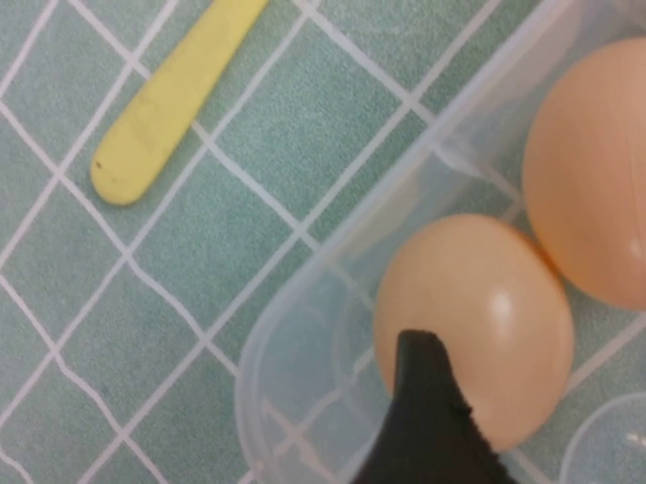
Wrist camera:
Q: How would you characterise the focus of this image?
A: The image is somewhat soft, and the dark object at the bottom edge is noticeably blurred.
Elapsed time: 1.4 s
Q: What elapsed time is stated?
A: 1.4 seconds
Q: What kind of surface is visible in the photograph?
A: A green surface with a pattern of pale lines
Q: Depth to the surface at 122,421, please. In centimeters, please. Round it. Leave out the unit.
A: 21
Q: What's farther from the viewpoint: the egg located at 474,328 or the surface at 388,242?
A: surface at 388,242
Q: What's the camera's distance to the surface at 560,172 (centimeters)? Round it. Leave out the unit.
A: 12
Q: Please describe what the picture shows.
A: The picture shows two tan, egg-shaped objects in a translucent container on a green surface with pale lines, with a yellow handle-like object to the left and a dark, blurred object at the bottom edge.
